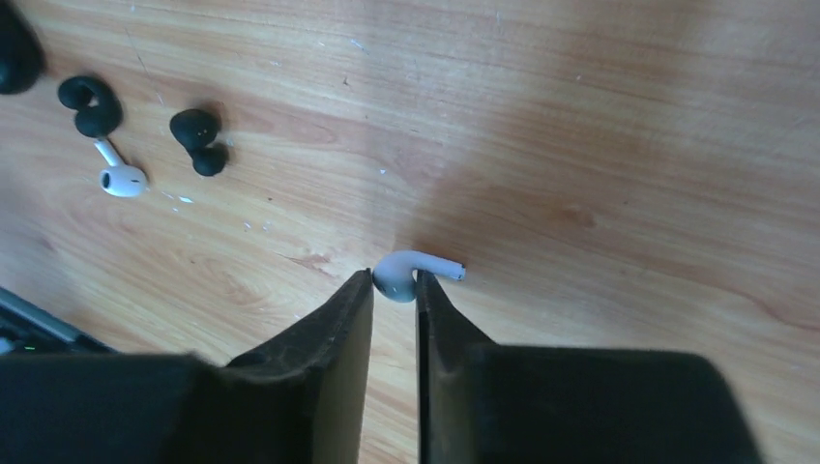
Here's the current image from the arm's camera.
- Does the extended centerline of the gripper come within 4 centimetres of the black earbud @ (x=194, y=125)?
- no
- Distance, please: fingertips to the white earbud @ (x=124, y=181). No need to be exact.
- 14 centimetres
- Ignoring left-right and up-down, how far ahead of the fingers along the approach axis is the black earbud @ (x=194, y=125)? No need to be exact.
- 5 centimetres
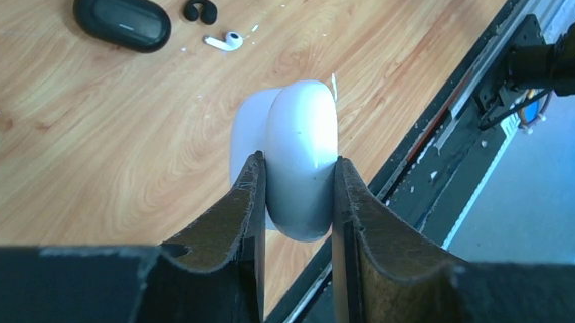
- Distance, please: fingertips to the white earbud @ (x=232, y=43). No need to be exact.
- 24 centimetres
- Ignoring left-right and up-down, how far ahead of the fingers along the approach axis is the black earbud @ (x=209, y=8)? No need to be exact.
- 21 centimetres
